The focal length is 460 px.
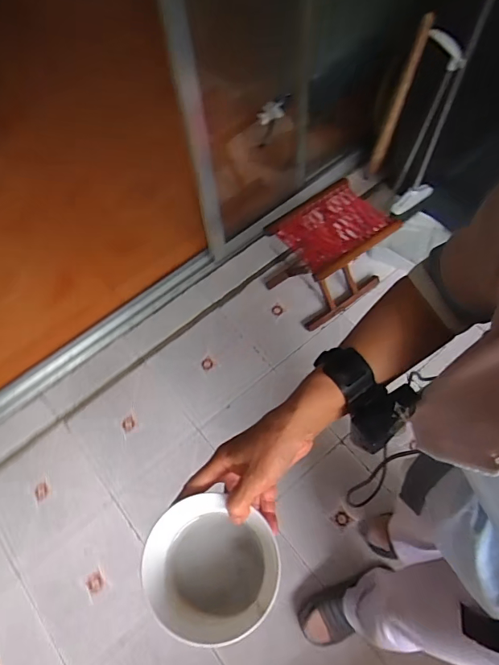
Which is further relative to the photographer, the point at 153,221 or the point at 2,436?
the point at 153,221

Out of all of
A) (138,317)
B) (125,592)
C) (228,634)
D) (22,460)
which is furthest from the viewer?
(138,317)

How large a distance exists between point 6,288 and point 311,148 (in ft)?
3.972

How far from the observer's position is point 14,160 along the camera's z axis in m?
1.774

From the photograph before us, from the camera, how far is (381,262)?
5.190ft

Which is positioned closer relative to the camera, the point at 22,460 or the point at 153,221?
the point at 22,460

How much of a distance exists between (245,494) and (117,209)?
1.508 meters

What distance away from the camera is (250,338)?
58.89 inches

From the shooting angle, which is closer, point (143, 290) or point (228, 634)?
point (228, 634)

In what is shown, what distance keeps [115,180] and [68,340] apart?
2.175ft

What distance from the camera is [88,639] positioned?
113.4 centimetres

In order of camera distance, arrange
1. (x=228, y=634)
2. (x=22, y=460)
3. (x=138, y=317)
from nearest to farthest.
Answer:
1. (x=228, y=634)
2. (x=22, y=460)
3. (x=138, y=317)

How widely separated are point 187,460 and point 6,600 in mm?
577

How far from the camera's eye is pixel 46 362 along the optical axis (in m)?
1.454

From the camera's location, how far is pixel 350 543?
1.224m

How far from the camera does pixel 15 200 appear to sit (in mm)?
1702

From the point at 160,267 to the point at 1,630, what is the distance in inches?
43.66

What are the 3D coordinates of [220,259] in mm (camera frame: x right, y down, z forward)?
(-102, -252, 1587)

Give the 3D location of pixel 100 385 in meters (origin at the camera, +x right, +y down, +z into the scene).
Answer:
(-0.465, 0.164, 1.429)

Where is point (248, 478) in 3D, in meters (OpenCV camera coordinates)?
(-0.001, 0.126, 0.394)

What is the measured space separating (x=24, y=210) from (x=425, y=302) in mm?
1655

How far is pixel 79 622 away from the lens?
3.776 feet

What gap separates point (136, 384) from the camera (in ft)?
4.679
